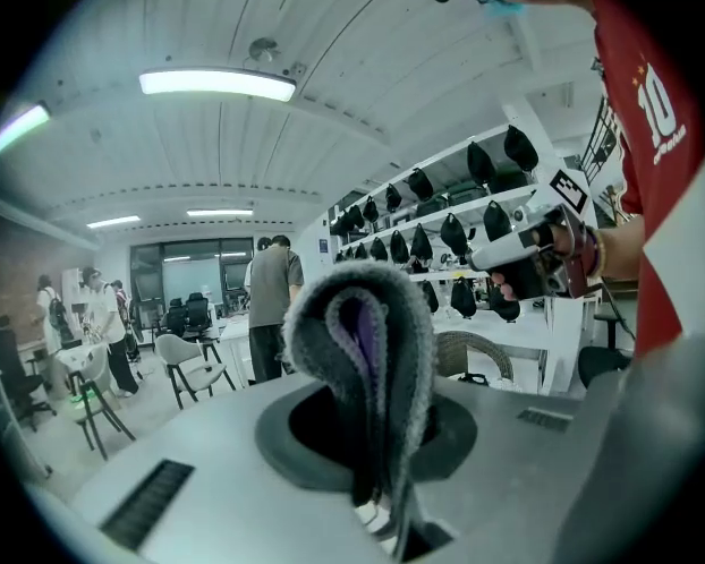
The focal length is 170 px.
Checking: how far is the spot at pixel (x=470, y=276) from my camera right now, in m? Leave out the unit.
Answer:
0.94
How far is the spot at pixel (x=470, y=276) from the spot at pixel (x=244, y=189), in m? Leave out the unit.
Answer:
3.56
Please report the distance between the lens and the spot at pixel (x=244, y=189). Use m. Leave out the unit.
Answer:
2.58
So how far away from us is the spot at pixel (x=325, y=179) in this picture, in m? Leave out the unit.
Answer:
2.87
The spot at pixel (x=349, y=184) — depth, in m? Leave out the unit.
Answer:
2.81
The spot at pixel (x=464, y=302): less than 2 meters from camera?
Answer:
Yes.
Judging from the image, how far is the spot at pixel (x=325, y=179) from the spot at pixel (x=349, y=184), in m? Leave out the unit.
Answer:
0.47
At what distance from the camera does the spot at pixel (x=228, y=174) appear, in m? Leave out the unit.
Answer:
2.11
